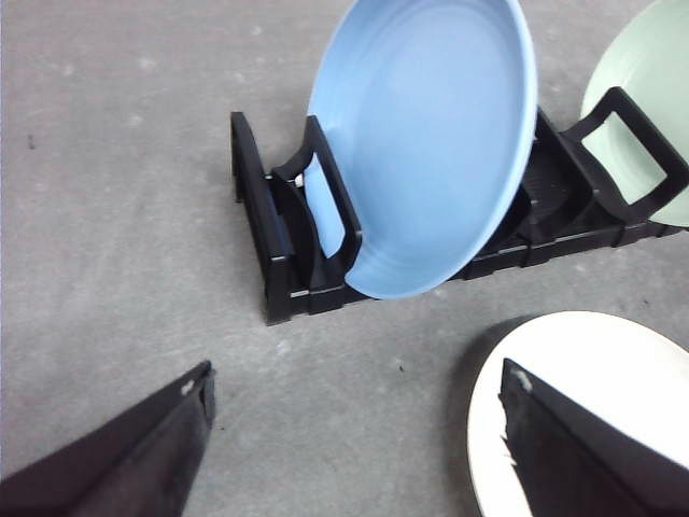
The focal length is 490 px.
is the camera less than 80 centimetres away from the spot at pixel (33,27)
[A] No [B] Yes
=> B
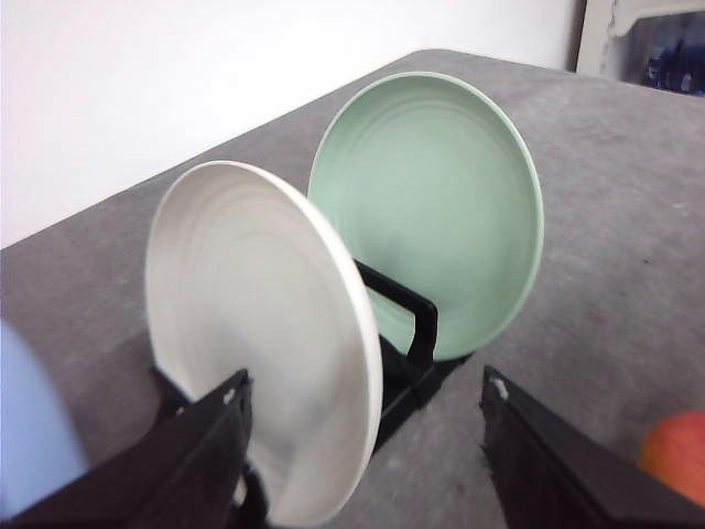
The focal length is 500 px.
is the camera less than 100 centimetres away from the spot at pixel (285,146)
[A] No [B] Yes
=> B
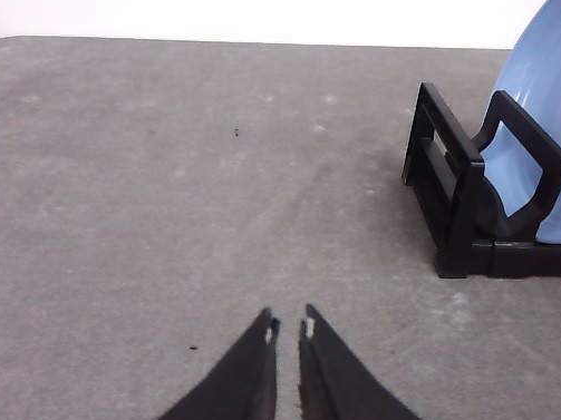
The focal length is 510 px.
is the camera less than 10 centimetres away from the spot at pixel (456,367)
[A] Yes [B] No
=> B
